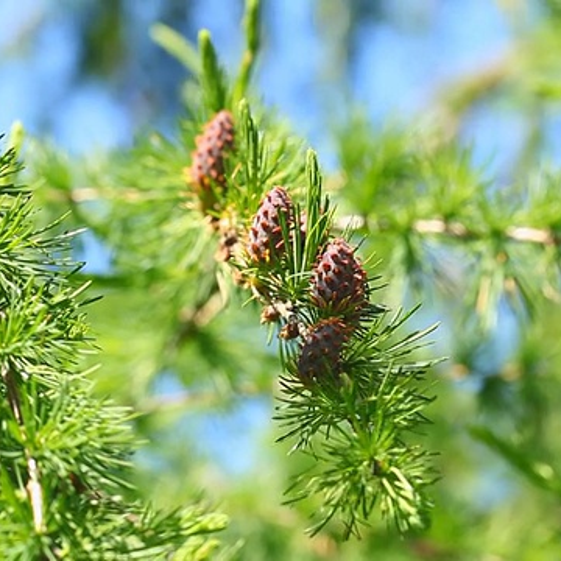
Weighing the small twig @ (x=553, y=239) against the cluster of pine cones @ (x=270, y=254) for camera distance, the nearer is the cluster of pine cones.
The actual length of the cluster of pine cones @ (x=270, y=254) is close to 6.9 centimetres.
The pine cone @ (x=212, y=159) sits 47.6 centimetres from the camera.
